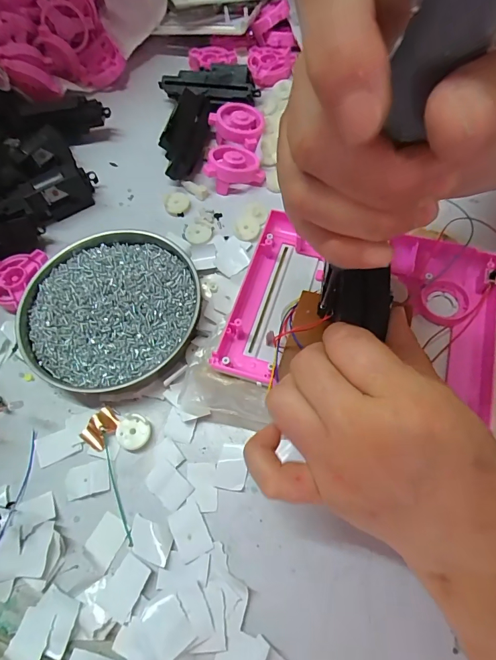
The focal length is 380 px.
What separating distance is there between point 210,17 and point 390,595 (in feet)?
1.923

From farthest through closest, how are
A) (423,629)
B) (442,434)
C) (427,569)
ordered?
(423,629)
(427,569)
(442,434)

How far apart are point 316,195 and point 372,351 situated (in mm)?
71

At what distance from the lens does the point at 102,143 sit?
1.334 ft

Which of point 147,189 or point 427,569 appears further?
point 147,189

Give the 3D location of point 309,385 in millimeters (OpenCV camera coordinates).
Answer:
(28, 25, 174)

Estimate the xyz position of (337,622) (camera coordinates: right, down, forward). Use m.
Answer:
(0.049, 0.160, 0.207)

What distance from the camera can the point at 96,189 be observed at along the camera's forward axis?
37.2 cm

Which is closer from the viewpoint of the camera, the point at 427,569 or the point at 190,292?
the point at 427,569

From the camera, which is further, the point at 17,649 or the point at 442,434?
the point at 17,649

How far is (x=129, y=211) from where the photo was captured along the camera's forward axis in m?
0.359

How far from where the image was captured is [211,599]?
21.4 cm

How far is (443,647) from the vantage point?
0.193m

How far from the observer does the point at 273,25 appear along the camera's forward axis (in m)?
0.428

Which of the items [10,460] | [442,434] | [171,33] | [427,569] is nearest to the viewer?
[442,434]

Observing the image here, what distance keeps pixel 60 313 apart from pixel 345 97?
0.865 ft

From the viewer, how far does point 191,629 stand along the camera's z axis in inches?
8.11

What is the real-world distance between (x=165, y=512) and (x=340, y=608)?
0.377 ft

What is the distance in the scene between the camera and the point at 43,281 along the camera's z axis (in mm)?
303

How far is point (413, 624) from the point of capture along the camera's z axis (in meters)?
0.199

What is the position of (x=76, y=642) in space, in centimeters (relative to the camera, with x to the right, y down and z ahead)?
(-9.6, 17.6, 21.2)

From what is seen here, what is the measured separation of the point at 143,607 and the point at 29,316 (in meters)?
0.215

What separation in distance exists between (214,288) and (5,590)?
0.774 feet
